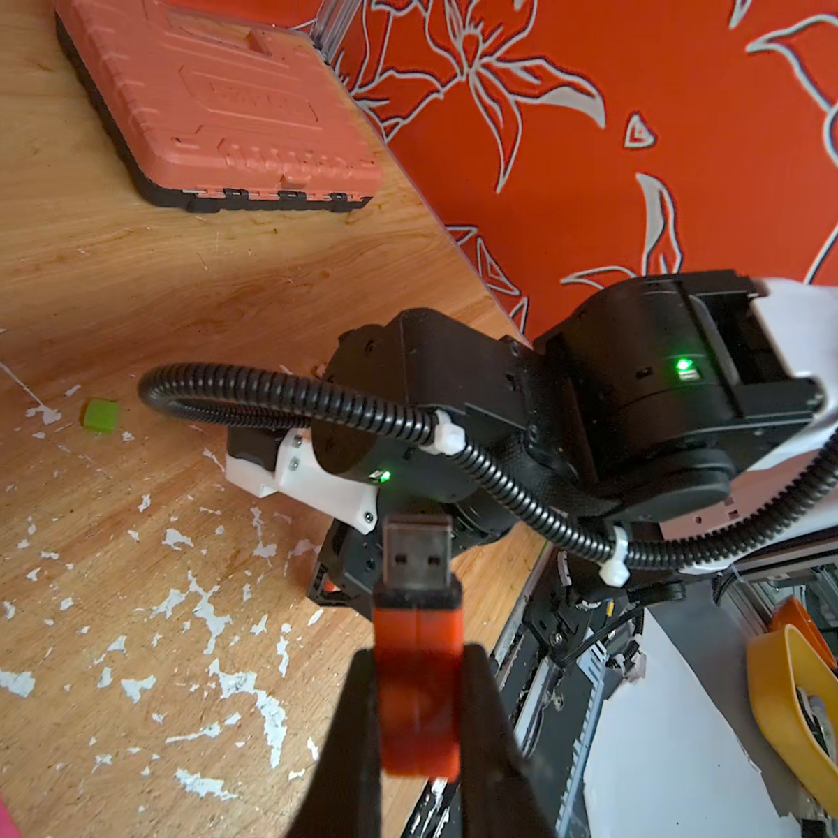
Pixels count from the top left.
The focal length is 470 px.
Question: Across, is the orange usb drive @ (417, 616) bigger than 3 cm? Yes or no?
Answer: no

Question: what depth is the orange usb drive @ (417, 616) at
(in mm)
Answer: Close to 84 mm.

